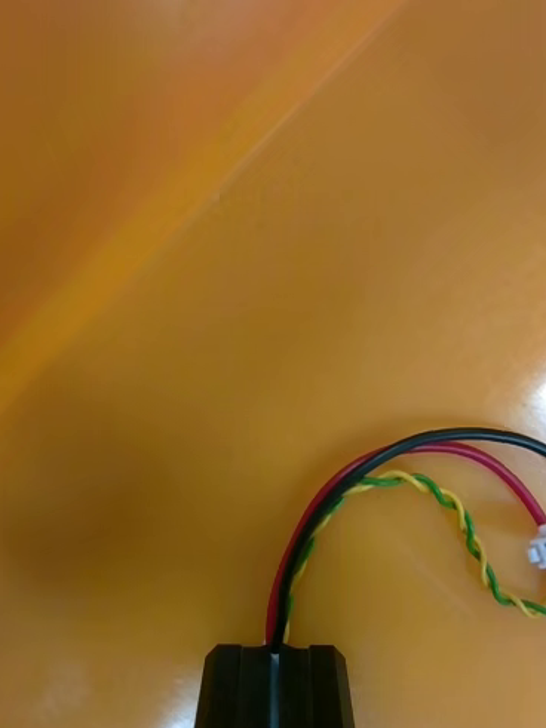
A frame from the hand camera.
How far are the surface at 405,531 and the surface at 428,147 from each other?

6.2 centimetres

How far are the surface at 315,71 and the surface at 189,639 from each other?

9.6 centimetres

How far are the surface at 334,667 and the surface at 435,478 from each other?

3.4 centimetres

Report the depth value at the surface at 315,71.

9.2 centimetres

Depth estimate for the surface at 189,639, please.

10.0 centimetres

